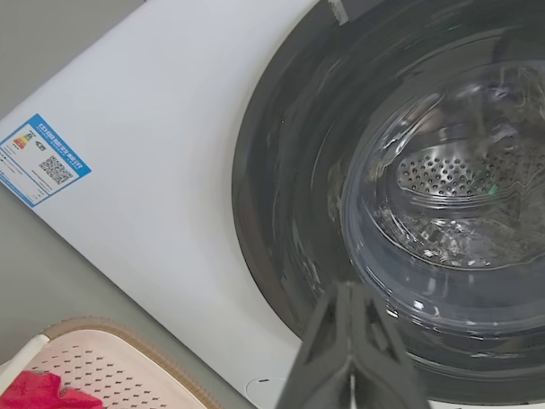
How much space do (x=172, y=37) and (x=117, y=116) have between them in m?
0.097

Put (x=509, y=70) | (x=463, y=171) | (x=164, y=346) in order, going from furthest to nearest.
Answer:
(x=164, y=346)
(x=463, y=171)
(x=509, y=70)

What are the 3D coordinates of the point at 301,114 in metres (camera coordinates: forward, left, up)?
(0.340, -0.022, 0.068)

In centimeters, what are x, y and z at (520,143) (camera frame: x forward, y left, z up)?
(36.4, -22.1, 5.6)

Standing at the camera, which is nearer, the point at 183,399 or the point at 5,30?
the point at 183,399

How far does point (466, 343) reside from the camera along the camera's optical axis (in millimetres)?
445

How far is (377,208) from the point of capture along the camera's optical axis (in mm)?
421

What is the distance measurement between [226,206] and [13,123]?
0.209 meters

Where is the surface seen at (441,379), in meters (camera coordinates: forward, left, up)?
(0.457, -0.187, -0.198)

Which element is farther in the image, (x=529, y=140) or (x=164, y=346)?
(x=164, y=346)

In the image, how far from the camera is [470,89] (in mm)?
332

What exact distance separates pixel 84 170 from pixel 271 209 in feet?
0.645

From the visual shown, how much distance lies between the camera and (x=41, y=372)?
0.463 m

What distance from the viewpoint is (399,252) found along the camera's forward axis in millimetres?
453

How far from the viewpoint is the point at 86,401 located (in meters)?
0.470

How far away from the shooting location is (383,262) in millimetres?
448

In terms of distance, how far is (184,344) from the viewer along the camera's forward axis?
0.607 metres

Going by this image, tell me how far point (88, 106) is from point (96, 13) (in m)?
0.394

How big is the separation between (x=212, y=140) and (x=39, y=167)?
0.195m

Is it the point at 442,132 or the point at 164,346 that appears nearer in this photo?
the point at 442,132

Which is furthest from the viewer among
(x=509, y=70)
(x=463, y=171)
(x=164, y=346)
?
(x=164, y=346)

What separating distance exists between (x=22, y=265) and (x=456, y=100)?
0.478m

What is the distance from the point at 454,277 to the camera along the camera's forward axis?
0.461 metres
